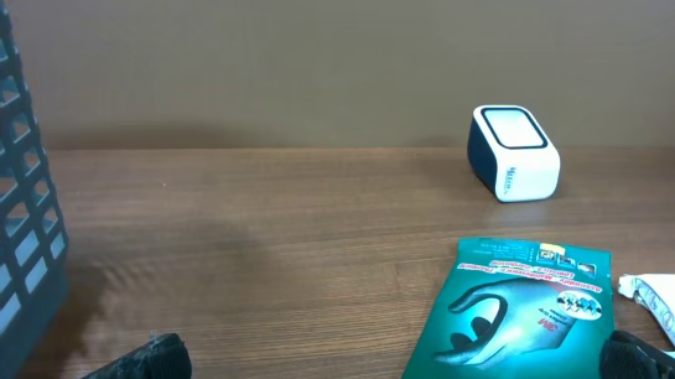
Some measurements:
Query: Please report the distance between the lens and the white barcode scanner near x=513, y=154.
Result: 48.7 cm
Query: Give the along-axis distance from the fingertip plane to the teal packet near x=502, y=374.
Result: 12.1 cm
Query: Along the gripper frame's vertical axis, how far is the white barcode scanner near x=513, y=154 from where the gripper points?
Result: 7.8 cm down
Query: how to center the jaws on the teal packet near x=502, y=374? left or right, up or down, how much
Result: 6.9 cm to the right, then 14.1 cm down
